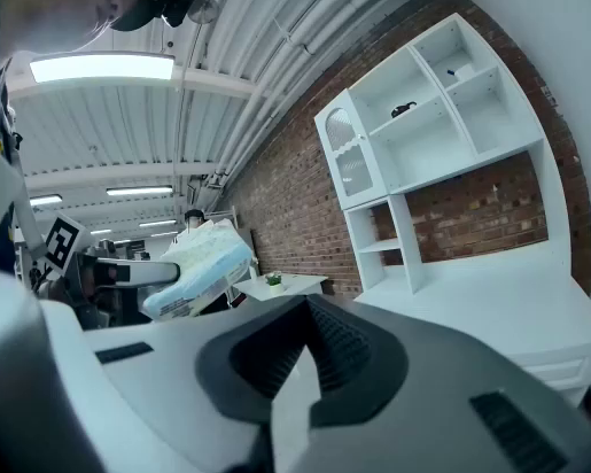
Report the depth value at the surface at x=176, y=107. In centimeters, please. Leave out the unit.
153.2

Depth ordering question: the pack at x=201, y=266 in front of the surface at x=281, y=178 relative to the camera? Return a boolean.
True

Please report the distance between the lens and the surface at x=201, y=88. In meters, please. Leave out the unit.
1.237

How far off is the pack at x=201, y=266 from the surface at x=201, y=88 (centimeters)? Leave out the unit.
198.3

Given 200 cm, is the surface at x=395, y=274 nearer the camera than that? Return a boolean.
True

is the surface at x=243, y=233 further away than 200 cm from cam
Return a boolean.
True

